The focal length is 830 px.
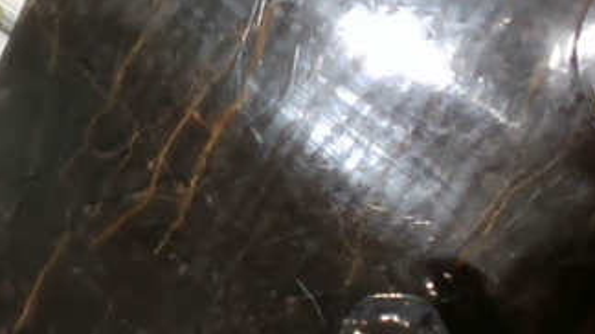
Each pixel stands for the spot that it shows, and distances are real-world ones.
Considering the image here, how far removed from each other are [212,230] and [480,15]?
0.13 m

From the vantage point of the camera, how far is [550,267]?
0.30 m

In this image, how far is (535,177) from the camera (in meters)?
0.30

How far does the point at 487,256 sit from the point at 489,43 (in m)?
0.07

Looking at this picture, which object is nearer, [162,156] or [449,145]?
[449,145]

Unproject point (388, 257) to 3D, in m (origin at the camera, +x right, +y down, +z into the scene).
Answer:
(0.033, 0.034, 0.310)

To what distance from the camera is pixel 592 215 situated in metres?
0.29

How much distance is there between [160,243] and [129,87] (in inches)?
2.50

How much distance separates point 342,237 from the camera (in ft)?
1.03

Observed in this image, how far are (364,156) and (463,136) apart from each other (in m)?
0.04

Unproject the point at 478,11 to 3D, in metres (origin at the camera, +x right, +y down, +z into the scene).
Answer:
(0.062, -0.053, 0.297)

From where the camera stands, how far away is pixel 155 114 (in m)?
0.33

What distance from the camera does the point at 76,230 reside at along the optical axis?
1.105ft

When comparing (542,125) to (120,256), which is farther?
(120,256)

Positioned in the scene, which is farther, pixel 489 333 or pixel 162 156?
pixel 162 156

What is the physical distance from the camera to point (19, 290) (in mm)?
345

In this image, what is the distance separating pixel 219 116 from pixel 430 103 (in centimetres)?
7.9

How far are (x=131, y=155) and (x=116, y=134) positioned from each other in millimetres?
10

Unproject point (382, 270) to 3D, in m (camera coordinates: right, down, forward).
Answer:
(0.031, 0.039, 0.311)

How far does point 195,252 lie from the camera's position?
32.6 cm

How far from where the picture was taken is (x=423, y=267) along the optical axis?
30.8cm
